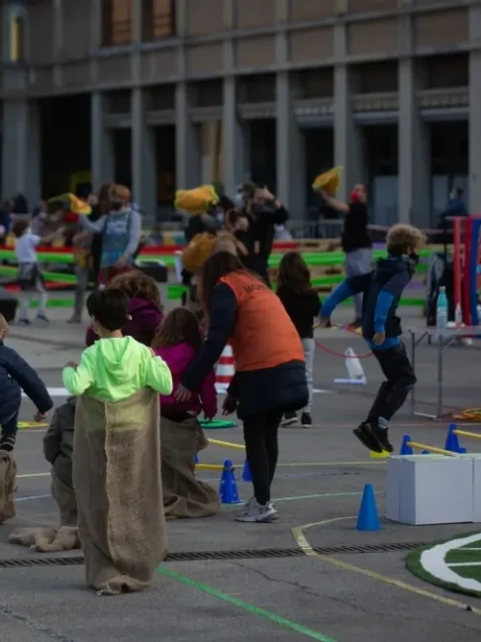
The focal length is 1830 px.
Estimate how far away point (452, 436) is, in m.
13.773
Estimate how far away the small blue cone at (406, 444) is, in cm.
1266.4
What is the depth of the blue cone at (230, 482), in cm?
1223.4
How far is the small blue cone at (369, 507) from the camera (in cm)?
1118.0
